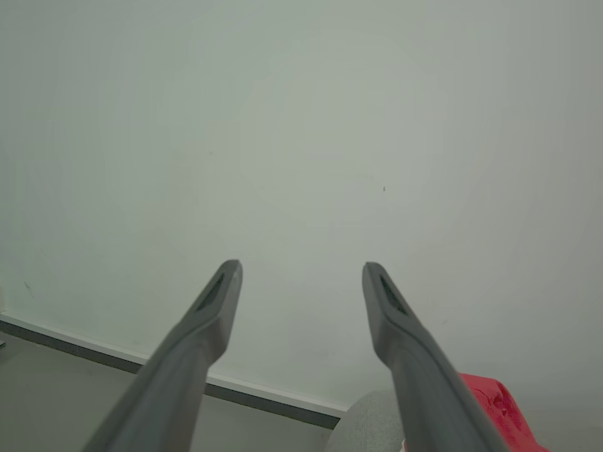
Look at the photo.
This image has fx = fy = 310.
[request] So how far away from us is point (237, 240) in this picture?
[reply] 25.9 in
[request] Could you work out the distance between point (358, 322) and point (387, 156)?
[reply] 13.6 in
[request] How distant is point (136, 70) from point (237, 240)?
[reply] 15.5 in
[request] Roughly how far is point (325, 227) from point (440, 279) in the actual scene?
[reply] 9.8 in
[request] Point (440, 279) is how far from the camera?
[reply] 23.2 in
